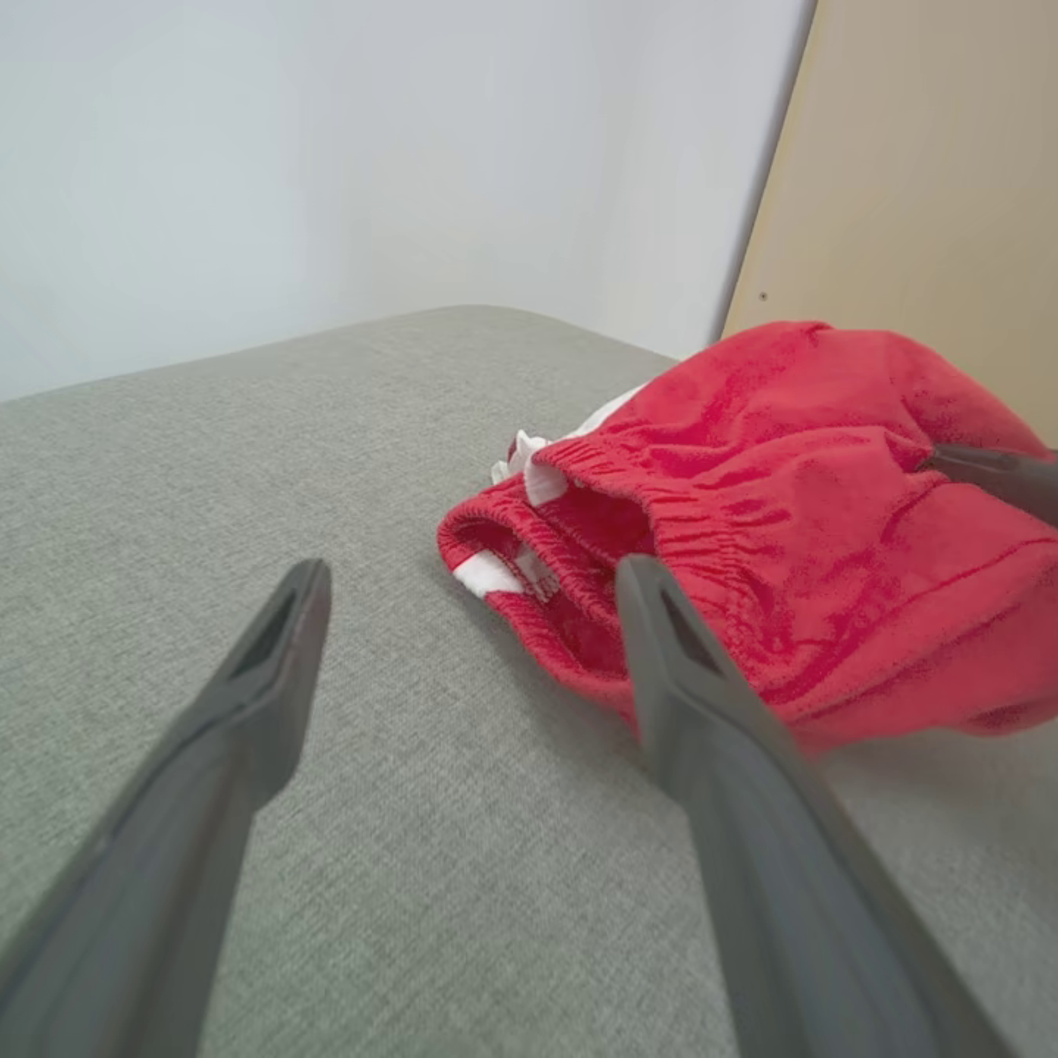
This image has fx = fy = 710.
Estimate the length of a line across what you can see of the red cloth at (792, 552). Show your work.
Actual span ≈ 12.9 cm
Endpoints: (678, 366), (903, 732)
Span in the image = √((903 − 678)² + (732 − 366)²) = 430 px
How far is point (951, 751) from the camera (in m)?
0.21
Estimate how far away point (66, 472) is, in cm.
26.1
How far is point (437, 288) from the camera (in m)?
0.75
